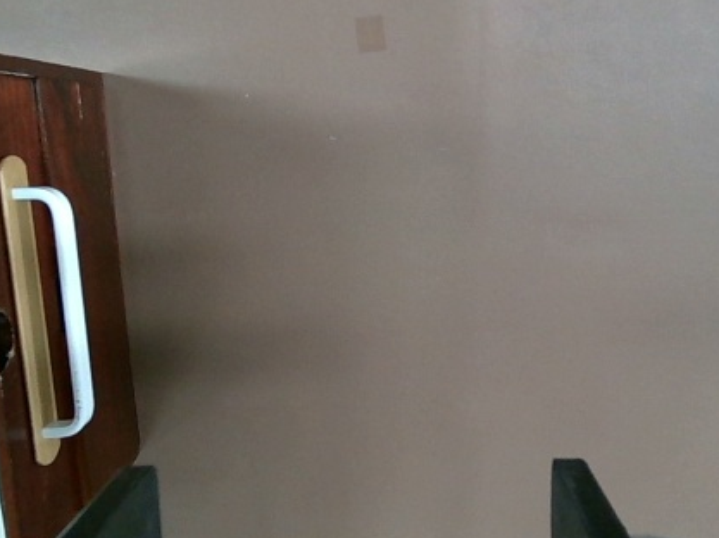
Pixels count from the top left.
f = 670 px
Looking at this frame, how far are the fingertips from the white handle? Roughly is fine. 34 cm
